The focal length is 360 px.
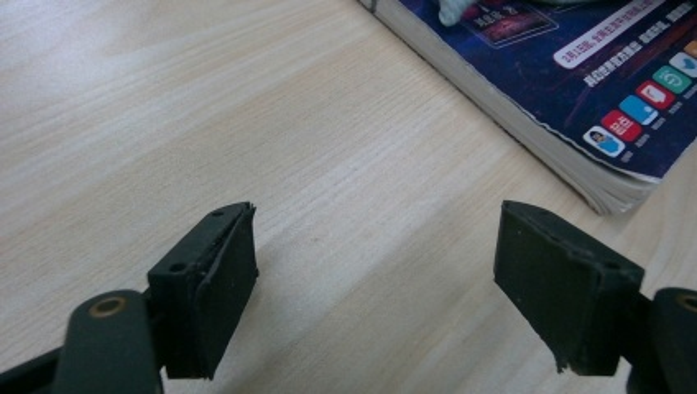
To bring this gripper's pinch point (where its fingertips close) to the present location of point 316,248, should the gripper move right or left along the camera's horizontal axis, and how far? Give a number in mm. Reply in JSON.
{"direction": "left", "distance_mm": 20}

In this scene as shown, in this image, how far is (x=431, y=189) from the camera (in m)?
0.130

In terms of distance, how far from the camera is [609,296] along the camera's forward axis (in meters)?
0.061

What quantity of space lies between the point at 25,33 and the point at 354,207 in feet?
0.492

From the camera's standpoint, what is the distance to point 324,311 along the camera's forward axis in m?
0.108

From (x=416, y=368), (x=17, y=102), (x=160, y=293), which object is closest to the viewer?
(x=160, y=293)

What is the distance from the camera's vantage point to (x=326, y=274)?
0.113 m

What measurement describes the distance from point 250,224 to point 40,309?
69 millimetres

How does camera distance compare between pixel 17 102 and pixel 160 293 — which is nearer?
pixel 160 293

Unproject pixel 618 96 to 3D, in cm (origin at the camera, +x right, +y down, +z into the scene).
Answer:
(11.1, -4.2, 14.5)

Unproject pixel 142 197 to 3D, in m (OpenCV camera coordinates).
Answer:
(-0.069, 0.000, 0.118)

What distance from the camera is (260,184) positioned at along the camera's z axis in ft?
0.409

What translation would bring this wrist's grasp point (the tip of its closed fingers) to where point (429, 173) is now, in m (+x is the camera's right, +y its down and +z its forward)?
(0.021, -0.017, 0.020)

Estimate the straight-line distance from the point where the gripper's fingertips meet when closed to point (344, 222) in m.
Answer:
0.014

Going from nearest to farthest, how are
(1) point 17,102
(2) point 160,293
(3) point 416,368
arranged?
(2) point 160,293 → (3) point 416,368 → (1) point 17,102

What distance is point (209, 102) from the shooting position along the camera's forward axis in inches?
5.41

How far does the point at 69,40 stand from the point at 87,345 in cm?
14.7

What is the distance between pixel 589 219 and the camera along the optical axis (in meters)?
0.131

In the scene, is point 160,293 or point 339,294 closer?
point 160,293

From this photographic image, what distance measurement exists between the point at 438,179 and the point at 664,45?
13.2cm

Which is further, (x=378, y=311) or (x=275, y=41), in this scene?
(x=275, y=41)

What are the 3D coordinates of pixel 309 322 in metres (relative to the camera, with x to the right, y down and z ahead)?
(-0.012, 0.037, 0.106)

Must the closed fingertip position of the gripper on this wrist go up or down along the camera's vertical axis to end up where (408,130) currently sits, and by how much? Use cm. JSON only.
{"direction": "up", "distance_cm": 3.4}

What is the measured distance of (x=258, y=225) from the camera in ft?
0.387

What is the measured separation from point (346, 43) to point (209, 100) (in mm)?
65

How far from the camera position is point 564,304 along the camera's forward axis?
0.069 meters

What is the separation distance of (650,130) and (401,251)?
111mm
